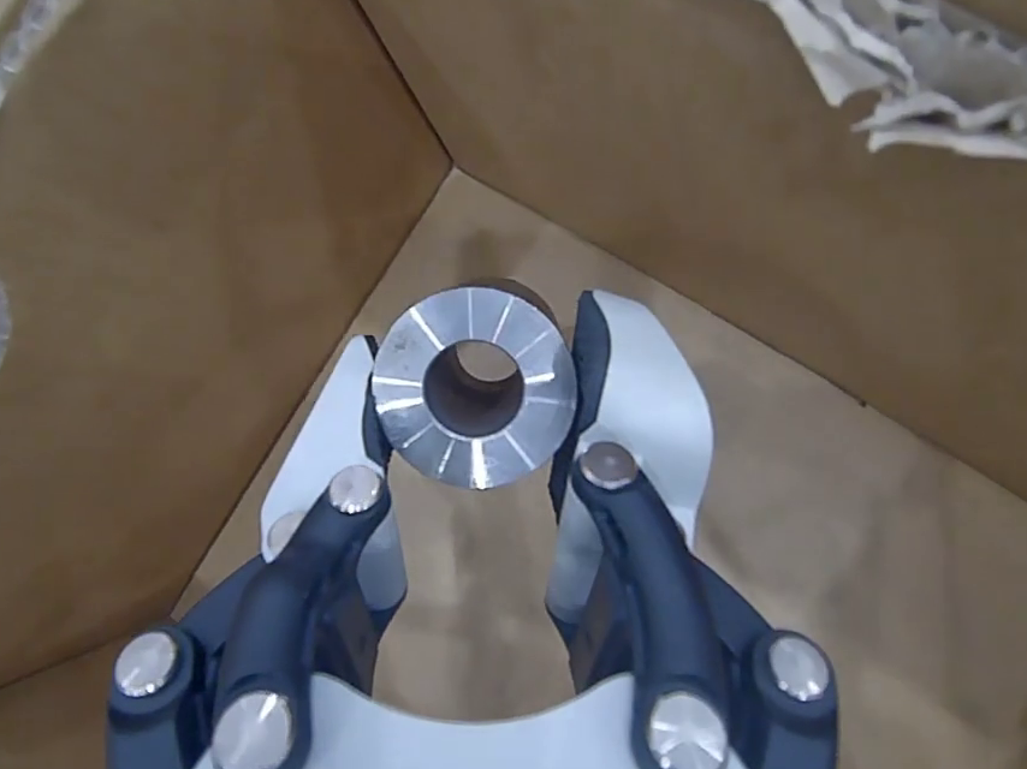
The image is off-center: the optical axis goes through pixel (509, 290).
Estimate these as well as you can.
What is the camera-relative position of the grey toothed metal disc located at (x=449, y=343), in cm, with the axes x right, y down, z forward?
(-0.9, 0.6, 10.5)
